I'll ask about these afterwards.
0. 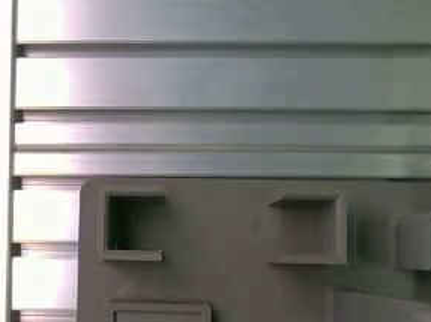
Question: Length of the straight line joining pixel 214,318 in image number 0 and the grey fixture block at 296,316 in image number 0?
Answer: 5 centimetres

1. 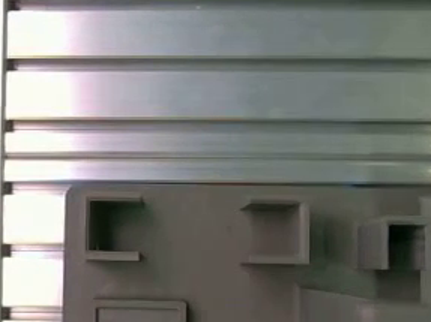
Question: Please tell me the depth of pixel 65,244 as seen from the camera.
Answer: 36 centimetres

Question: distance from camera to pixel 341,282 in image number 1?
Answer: 37 centimetres

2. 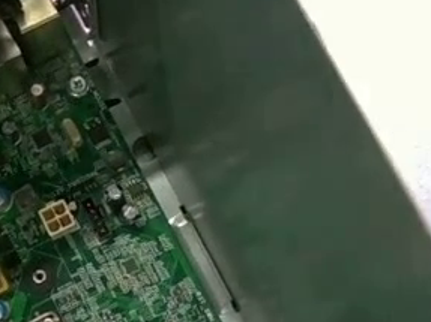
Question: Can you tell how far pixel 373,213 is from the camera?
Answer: 9 centimetres

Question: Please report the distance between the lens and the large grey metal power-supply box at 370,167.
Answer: 8 centimetres

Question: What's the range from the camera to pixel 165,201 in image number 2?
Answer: 22 centimetres

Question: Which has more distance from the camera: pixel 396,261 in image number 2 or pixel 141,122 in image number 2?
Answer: pixel 141,122 in image number 2

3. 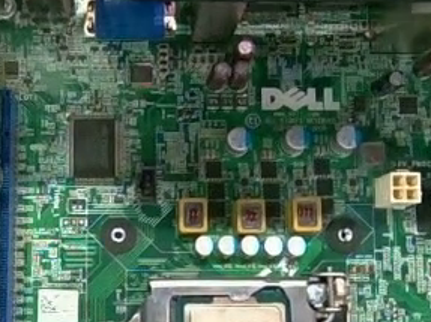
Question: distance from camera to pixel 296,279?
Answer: 19 centimetres

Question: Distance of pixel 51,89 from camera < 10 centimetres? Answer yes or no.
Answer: no

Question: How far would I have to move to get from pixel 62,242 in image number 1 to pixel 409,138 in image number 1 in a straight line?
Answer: 23 centimetres

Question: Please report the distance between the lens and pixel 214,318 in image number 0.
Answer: 33 centimetres

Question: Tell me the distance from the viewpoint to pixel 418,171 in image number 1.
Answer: 39 centimetres

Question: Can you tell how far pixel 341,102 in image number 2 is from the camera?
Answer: 8 centimetres

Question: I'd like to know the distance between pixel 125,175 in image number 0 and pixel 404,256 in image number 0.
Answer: 16 centimetres

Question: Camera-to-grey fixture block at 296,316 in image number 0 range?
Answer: 34 centimetres

